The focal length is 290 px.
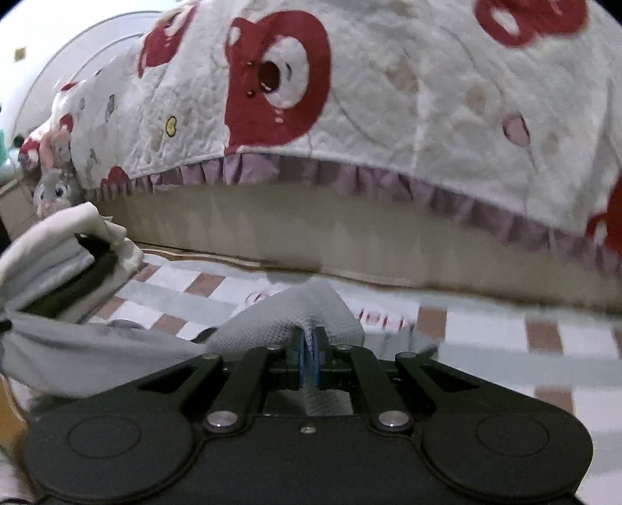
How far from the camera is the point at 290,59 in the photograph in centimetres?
33.4

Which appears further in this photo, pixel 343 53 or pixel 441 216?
pixel 441 216

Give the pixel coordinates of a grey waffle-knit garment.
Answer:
(272,315)

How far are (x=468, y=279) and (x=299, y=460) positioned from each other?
1.518 feet

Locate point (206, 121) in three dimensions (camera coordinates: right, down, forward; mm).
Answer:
(-176, -261, 445)

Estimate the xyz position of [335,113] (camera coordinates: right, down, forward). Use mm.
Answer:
(42, -216, 359)

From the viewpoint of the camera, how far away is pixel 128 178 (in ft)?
2.018

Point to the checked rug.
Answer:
[486,350]

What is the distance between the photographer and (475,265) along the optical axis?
40.2 centimetres

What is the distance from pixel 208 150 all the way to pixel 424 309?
46.2 centimetres

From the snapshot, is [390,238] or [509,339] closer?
[509,339]

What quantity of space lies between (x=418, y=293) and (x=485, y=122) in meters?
0.288

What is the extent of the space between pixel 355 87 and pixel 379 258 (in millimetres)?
275

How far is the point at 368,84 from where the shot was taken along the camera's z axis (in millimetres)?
317

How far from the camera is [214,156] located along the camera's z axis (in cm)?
47.8

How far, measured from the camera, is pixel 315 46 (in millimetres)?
312

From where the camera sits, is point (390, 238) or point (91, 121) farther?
point (91, 121)

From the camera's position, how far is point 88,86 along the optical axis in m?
0.567

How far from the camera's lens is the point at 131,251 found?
62.2 centimetres
